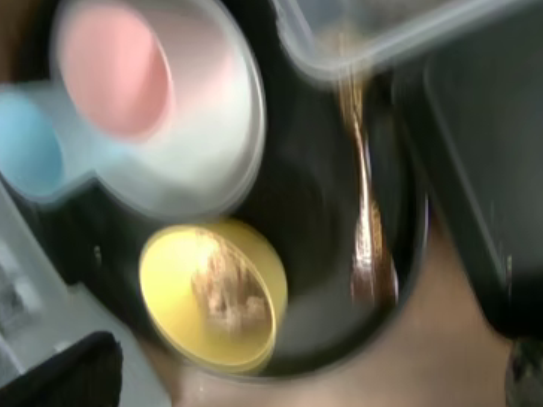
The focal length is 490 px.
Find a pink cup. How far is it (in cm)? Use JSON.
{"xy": [146, 64], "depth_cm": 27.3}
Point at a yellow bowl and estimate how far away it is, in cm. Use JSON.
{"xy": [236, 354], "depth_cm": 39.1}
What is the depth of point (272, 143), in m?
0.346
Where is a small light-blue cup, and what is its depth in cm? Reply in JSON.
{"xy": [48, 146], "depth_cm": 31.9}
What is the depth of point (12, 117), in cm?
32.1
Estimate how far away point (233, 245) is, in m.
0.343
